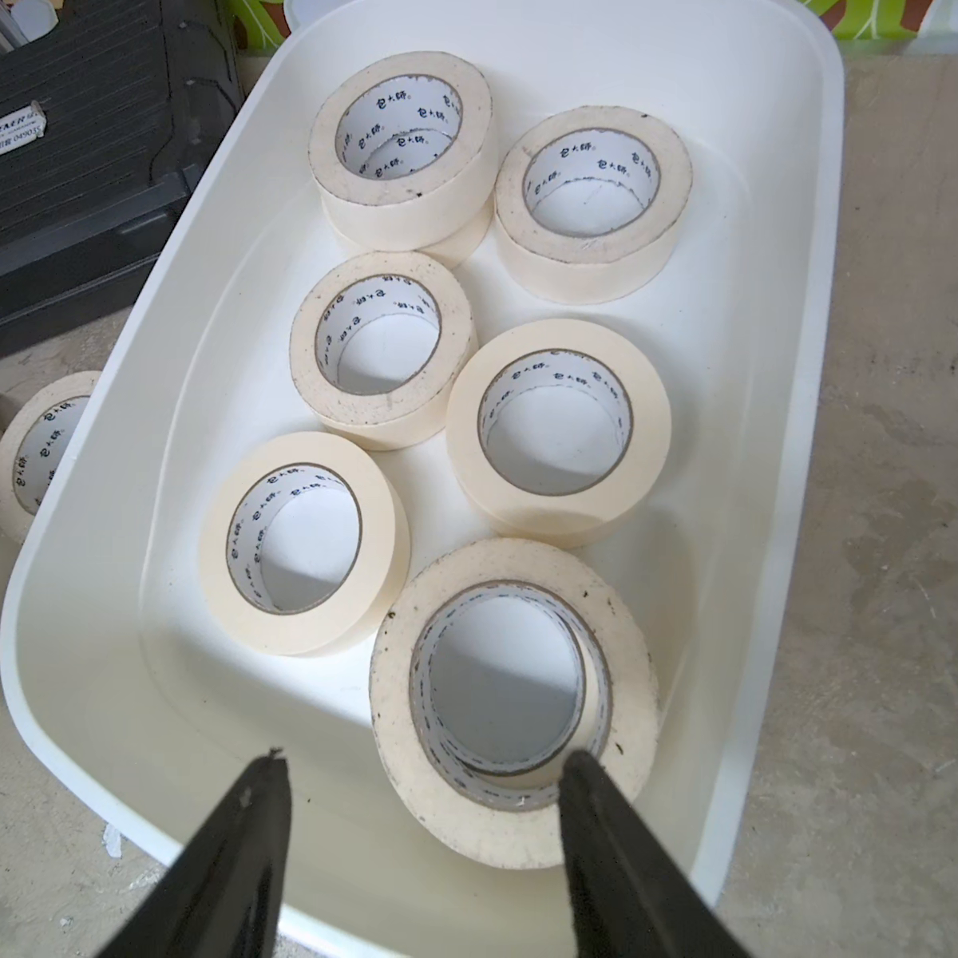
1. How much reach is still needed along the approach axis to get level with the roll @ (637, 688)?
8.9 cm
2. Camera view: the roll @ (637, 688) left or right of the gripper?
Right
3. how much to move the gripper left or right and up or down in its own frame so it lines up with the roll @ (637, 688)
8.3 cm to the right; 7.1 cm down
